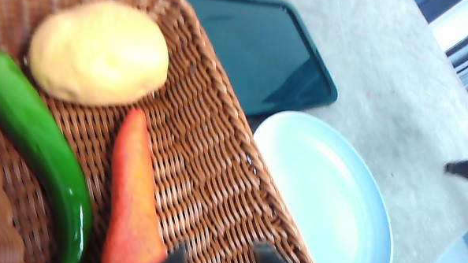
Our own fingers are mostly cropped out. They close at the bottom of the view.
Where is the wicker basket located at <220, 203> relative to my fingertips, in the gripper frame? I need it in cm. Left: 0.1 centimeters; down: 4.6 centimeters; forward: 14.4 centimeters.
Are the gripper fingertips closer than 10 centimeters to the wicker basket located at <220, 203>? No.
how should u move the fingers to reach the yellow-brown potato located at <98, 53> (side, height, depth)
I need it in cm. Left: 7.6 centimeters; up: 6.6 centimeters; forward: 12.0 centimeters.
